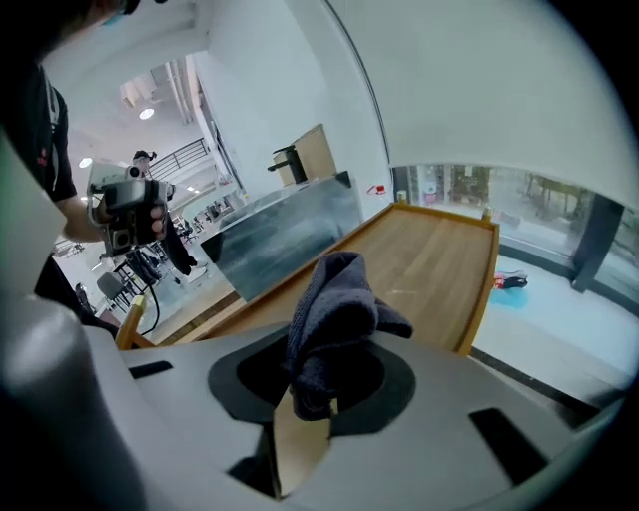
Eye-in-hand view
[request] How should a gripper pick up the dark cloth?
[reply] Pinch a raised fold of the cloth firmly and lift it slowly so that it doesn't slip.
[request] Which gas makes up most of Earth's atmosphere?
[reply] Nitrogen
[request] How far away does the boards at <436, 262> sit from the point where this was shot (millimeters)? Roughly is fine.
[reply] 222 millimeters
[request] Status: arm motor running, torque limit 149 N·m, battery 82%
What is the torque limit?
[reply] The torque limit is 149 N·m.
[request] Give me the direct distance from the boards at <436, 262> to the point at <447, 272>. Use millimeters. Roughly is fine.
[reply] 28 millimeters
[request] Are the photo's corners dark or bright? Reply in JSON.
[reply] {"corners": "dark"}
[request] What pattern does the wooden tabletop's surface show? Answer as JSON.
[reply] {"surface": "wooden tabletop", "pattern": "wood grain"}
